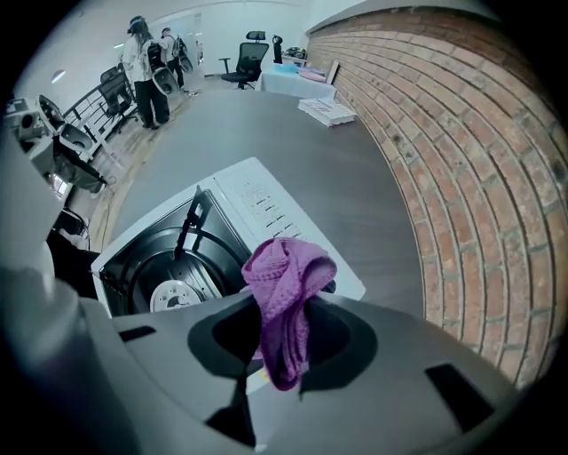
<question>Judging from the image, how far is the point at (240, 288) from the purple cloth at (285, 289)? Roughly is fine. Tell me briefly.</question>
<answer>I get 72 mm.</answer>
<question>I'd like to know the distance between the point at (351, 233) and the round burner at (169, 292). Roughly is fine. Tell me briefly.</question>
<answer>It's about 328 mm.</answer>
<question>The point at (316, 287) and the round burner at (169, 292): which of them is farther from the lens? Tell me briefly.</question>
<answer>Probably the round burner at (169, 292).</answer>
